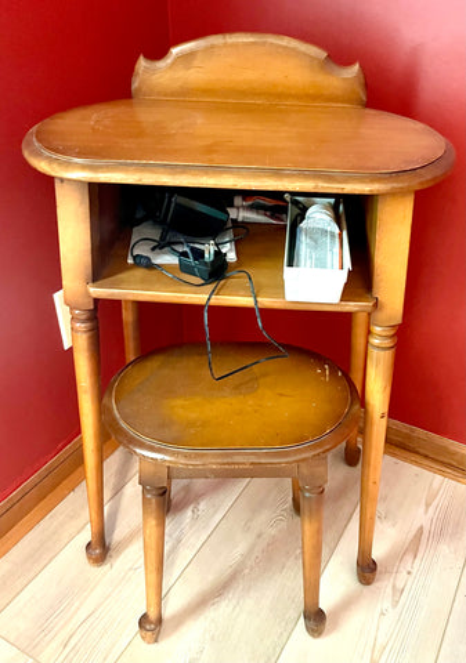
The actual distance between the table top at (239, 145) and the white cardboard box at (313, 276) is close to 0.7 feet.
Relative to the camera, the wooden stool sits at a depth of 4.8 feet.
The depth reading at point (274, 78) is 5.4 feet.
